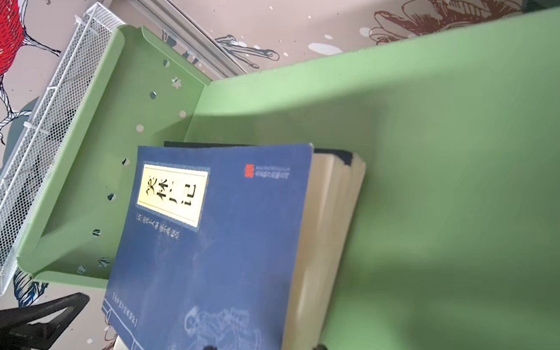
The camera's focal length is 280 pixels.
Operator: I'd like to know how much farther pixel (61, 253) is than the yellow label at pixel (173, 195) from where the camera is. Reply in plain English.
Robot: The depth of pixel (61, 253) exceeds that of the yellow label at pixel (173, 195) by 3.0 cm.
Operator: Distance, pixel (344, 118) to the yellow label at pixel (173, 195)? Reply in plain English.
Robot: The Euclidean distance from pixel (344, 118) to the yellow label at pixel (173, 195) measures 11.1 cm.
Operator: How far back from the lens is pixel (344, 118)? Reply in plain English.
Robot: From where the picture was taken, pixel (344, 118) is about 15.6 cm away.
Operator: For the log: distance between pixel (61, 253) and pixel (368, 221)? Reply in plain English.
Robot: Straight-line distance, pixel (61, 253) to pixel (368, 221): 22.6 cm.
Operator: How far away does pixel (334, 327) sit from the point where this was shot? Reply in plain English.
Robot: Relative to the camera, pixel (334, 327) sits at a depth of 11.9 cm.
